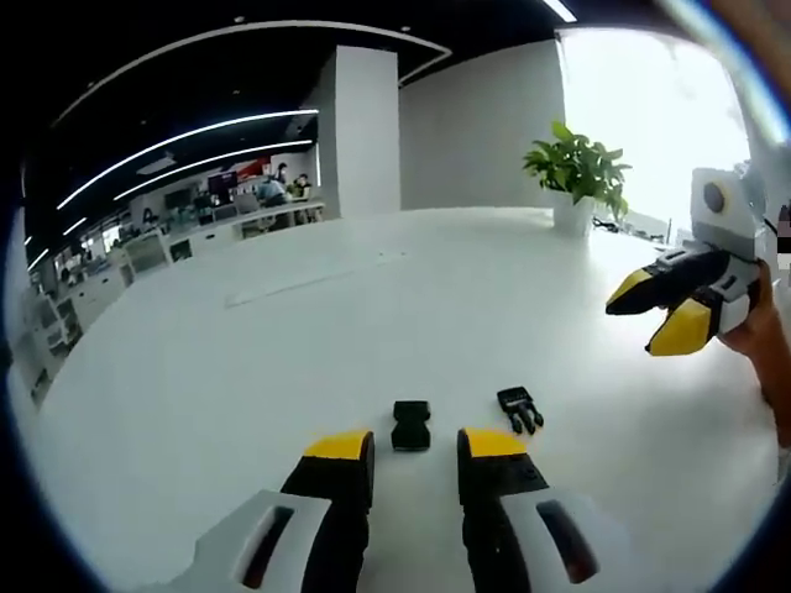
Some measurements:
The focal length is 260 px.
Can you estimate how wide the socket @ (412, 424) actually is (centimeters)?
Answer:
1.6 cm
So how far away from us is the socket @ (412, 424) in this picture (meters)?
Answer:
0.120 m
